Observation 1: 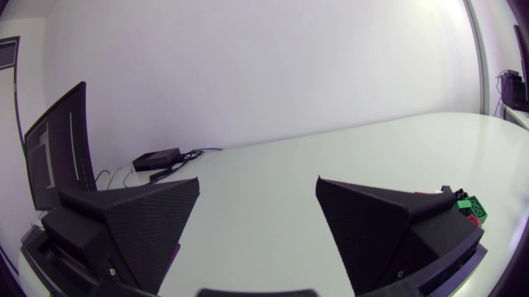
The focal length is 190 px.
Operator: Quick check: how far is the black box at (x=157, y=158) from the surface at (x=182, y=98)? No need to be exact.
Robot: 30 cm
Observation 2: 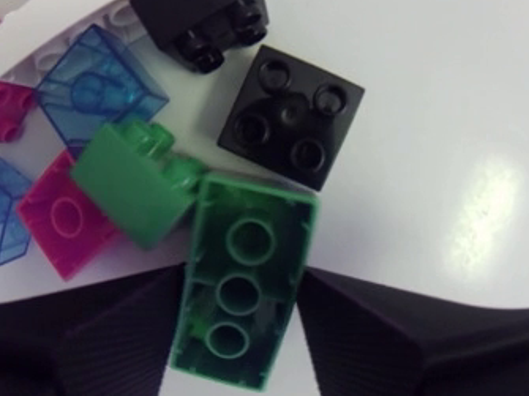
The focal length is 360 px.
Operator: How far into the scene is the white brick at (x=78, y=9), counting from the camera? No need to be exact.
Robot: 8 cm
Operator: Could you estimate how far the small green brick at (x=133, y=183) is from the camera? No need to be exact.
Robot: 9 cm
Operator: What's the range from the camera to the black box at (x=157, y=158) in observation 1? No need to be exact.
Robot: 75 cm
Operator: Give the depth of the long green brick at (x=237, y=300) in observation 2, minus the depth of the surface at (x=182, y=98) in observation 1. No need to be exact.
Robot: -68 cm
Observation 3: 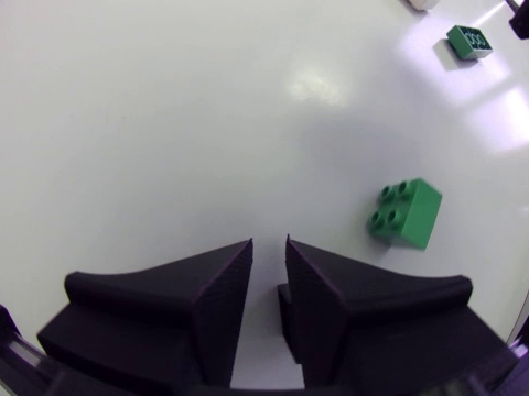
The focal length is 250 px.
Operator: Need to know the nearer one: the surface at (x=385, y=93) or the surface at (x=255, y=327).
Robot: the surface at (x=255, y=327)
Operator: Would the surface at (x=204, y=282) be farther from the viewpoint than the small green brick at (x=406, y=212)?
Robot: no
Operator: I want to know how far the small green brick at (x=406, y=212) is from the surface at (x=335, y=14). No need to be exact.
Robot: 15 cm
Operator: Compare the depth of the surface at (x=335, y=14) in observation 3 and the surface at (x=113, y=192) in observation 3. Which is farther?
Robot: the surface at (x=335, y=14) in observation 3
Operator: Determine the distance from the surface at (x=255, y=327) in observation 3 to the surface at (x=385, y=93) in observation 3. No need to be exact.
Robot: 16 cm
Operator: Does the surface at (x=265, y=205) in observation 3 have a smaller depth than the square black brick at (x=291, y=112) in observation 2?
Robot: no
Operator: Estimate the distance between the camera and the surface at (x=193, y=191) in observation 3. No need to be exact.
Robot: 13 cm
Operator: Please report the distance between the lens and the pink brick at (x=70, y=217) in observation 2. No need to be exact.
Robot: 10 cm
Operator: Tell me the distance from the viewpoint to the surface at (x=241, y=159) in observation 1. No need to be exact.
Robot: 68 cm
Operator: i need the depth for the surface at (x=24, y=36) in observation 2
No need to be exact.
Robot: 9 cm
